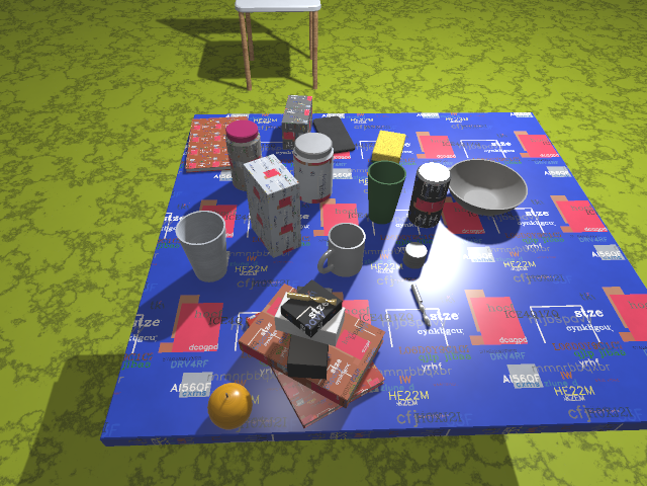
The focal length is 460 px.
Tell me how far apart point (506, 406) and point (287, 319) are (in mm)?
354

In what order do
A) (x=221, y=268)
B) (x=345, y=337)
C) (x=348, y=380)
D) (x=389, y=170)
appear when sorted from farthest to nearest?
1. (x=389, y=170)
2. (x=221, y=268)
3. (x=345, y=337)
4. (x=348, y=380)

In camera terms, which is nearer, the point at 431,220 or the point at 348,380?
the point at 348,380

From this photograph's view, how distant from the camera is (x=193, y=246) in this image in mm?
755

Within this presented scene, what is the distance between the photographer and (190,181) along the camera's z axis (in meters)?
1.038

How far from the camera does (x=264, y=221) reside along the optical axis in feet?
2.760

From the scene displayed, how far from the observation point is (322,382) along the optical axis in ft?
2.191

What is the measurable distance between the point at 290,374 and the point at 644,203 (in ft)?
6.682

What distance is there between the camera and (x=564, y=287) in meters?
0.846

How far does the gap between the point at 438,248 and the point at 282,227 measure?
1.021 ft

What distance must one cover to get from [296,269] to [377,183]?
0.222m

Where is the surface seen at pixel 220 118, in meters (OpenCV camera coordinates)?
(-0.267, -0.322, 1.197)

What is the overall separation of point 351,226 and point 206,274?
275 millimetres

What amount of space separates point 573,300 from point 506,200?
0.849 feet

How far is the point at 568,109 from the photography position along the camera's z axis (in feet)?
8.414

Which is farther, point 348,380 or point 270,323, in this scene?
point 270,323

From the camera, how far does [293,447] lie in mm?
1294

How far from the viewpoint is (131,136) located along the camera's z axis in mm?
2326

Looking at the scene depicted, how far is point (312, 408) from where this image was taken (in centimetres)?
66.8

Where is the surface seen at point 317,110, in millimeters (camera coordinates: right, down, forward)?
(-30, -722, 2518)

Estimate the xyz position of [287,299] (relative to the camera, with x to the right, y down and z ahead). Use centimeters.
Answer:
(-5.3, 8.3, 67.9)

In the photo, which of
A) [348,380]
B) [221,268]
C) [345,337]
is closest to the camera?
[348,380]

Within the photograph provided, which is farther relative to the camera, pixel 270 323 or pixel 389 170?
pixel 389 170
